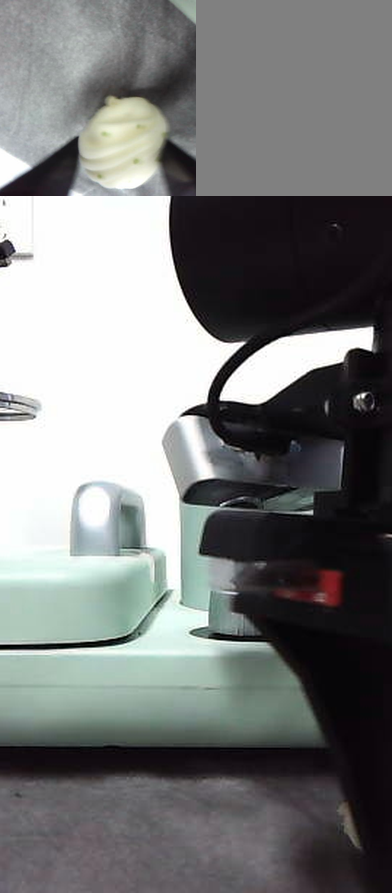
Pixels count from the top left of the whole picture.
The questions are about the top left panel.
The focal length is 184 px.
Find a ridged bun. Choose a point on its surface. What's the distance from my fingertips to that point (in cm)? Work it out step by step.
Where the fingertips would meet: at (119, 141), depth ≈ 12.3 cm
Ridged bun: at (123, 143), depth ≈ 9.2 cm
Forward = object depth - fingertip depth = 9.2 - 12.3 = -3.1 cm
Right of the fingertips ≈ 0.2 cm
Down from the fingertips ≈ -0.7 cm
Distance = √(forward² + right² + down²) = √((-3.1)² + 0.2² + (-0.7)²) = 3.2 cm
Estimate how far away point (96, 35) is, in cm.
11.0
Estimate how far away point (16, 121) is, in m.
0.131
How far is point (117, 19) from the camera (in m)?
0.107
